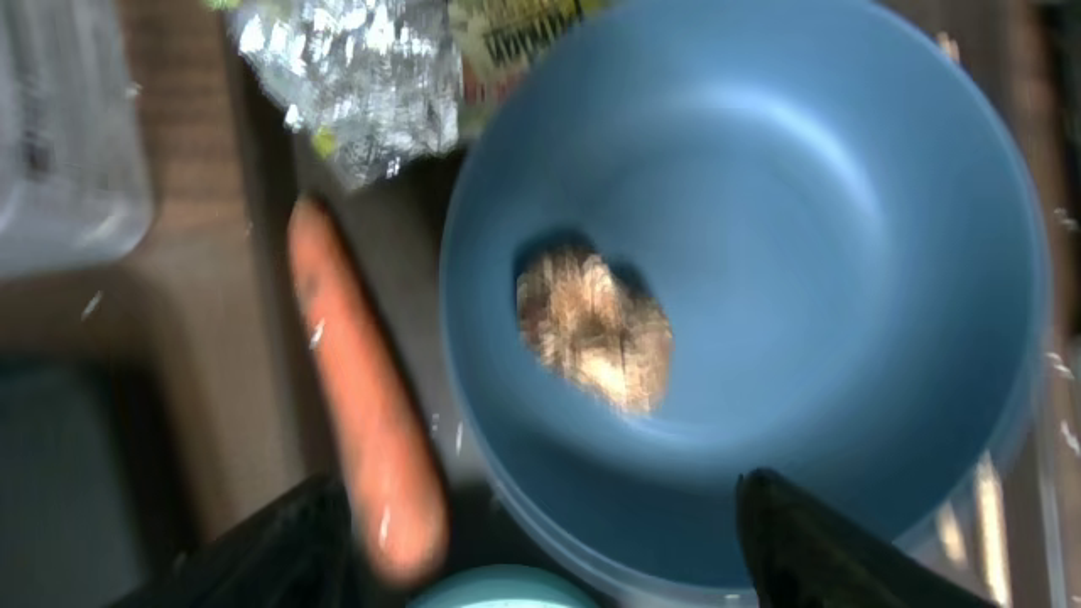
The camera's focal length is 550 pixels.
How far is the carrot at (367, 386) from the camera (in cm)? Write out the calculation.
Real span ≈ 2.4 cm
Endpoints: (328, 398), (400, 377)
Span in the image = √((400 - 328)² + (398 - 377)²) = 75 px
Depth = focal length · real span / span in the image = 550 · 2.4 / 75 = 17.6 cm
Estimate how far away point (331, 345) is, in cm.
18.5
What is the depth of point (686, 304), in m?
0.220
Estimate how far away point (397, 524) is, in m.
0.183
